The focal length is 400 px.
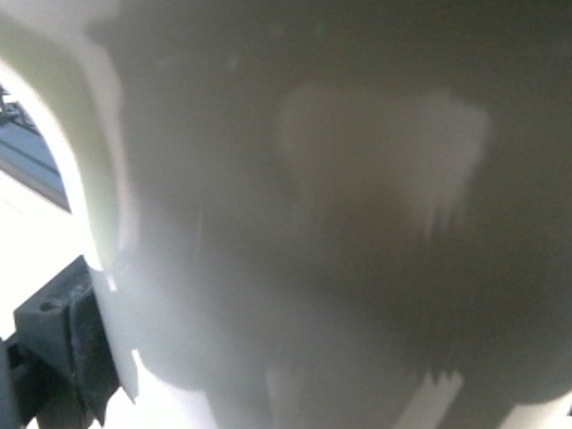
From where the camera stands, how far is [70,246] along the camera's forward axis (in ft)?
0.772

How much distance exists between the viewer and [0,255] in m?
0.222

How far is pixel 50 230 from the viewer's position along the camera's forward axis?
247 millimetres

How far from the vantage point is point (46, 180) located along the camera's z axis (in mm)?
272

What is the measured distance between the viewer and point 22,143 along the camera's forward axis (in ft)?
1.008
